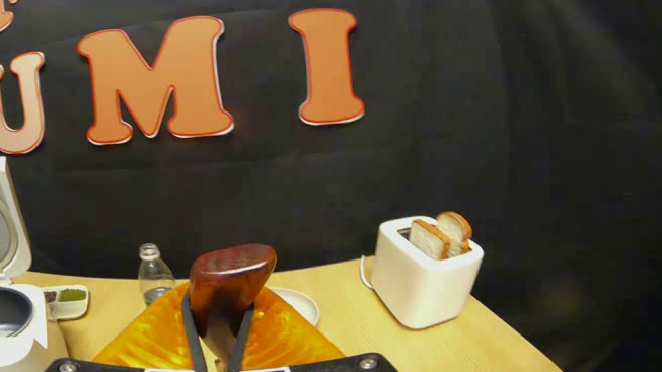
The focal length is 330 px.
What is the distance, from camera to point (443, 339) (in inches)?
18.62

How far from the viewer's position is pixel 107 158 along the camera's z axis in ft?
2.036

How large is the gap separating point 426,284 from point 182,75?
662mm

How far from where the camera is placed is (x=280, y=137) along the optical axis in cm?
71.4

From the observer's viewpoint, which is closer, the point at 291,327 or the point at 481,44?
the point at 291,327

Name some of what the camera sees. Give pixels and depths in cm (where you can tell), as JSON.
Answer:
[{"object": "desk", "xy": [473, 362]}, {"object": "wooden spoon", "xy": [231, 277], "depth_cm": 9.6}, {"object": "toaster", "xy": [424, 281], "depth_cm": 47.2}]

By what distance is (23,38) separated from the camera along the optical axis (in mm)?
457

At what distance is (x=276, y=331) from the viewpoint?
98 mm

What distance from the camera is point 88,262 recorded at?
2.242ft

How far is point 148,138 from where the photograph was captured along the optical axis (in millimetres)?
633

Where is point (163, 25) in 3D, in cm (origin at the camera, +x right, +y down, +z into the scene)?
(-35.2, -40.7, 56.7)

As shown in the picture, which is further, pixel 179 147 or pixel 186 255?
pixel 186 255

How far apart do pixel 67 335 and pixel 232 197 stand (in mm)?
511

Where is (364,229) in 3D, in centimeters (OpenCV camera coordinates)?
(9.1, 12.7, 83.8)

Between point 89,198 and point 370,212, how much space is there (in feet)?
2.325

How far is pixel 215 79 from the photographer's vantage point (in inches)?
24.98

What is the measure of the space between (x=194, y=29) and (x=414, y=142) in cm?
61.0
